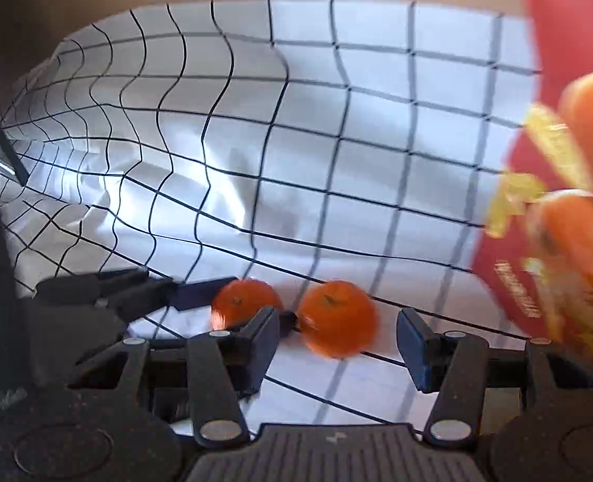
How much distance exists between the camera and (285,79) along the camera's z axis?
26.5 centimetres

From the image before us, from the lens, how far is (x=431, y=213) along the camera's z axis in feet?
0.802

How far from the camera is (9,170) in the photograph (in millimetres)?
293

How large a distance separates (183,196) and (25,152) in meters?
0.357

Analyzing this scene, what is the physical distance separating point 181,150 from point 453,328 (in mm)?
237

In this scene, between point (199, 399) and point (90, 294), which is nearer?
point (199, 399)

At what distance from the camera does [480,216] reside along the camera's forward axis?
23.9 cm

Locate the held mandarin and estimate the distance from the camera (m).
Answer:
[240, 302], 0.242 m

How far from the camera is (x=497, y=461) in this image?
0.150 feet

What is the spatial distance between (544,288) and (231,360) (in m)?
0.166

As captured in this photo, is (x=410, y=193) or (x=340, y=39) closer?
(x=340, y=39)

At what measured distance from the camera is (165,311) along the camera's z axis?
296 millimetres

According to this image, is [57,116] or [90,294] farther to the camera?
[57,116]

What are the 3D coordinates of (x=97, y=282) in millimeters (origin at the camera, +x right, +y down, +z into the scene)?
(-128, 27, 226)

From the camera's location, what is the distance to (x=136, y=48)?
0.305 meters

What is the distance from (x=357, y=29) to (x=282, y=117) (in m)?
0.084

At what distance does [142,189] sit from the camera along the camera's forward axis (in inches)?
12.43

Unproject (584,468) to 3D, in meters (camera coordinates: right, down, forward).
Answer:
(0.042, 0.035, 0.039)
